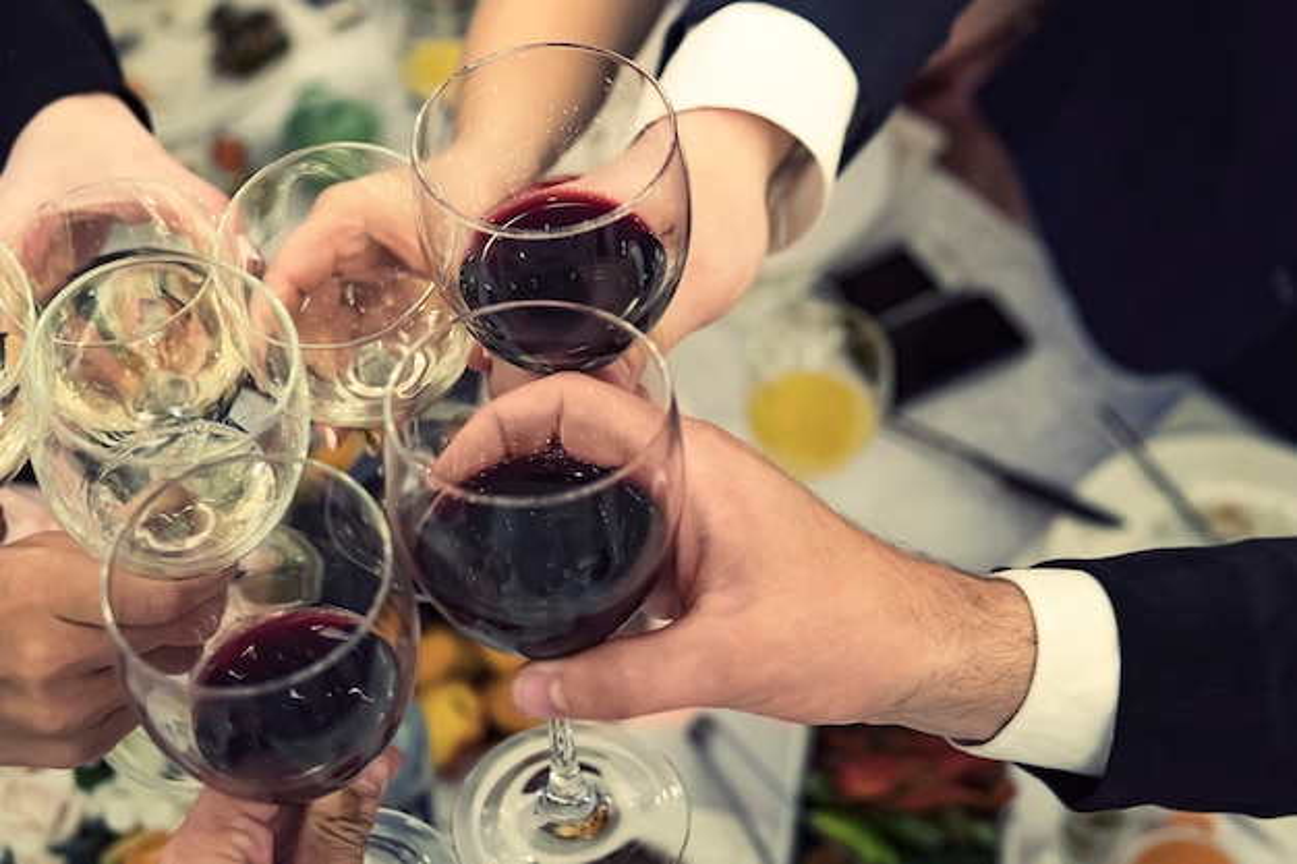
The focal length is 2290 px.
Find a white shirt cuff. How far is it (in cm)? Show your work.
Position in the image: (1063, 678)
Edges: (1055, 767), (1076, 570)
Apparent size = sqrt((1076 - 1055)**2 + (767 - 570)**2) = 198 px
Actual size ~ 7.1 cm
Depth = focal length * actual size / apparent size = 2290 * 7.1 / 198 = 82.1 cm
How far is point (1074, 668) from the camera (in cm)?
81.8
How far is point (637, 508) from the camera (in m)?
0.697
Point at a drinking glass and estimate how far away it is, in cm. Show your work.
Position in the image: (268, 628)
Edges: (226, 458), (309, 798)
Apparent size = sqrt((309 - 226)**2 + (798 - 458)**2) = 350 px
Actual size ~ 11.1 cm
Depth = focal length * actual size / apparent size = 2290 * 11.1 / 350 = 72.6 cm
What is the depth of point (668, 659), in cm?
73.4
